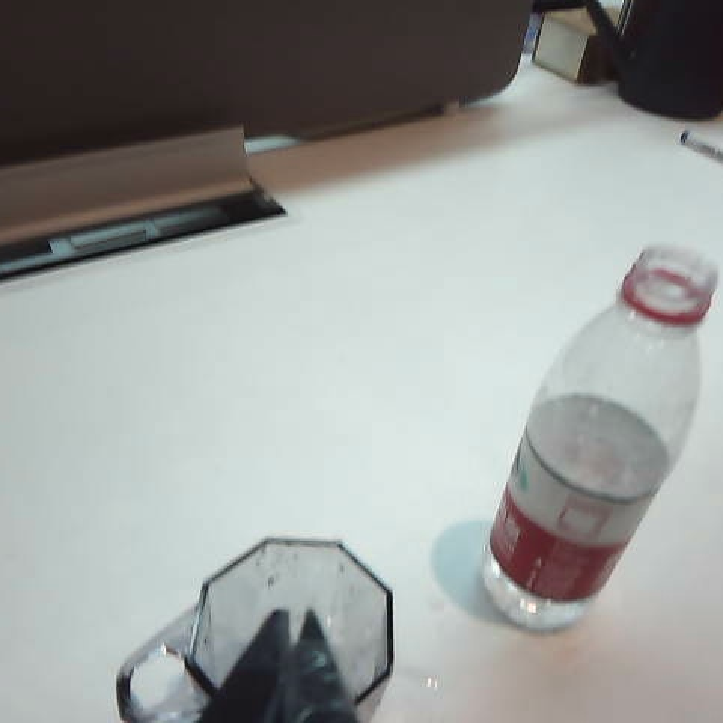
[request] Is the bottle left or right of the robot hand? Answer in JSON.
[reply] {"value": "right"}
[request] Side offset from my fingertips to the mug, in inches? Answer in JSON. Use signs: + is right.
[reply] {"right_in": -1.7}
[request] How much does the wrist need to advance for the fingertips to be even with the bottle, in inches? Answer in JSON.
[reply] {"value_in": 6.7}
